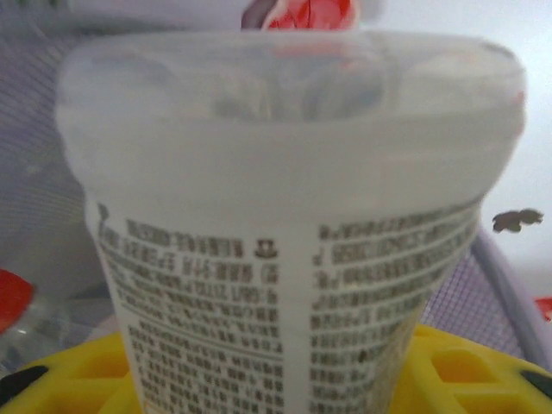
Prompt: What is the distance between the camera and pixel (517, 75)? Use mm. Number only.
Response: 239

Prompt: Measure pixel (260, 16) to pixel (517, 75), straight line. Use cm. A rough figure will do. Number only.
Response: 19

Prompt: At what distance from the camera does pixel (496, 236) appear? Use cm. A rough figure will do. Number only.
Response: 35

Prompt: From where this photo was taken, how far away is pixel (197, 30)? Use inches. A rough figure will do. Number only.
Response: 11

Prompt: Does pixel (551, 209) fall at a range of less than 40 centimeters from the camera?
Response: yes

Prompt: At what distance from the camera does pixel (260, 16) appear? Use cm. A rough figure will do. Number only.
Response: 26

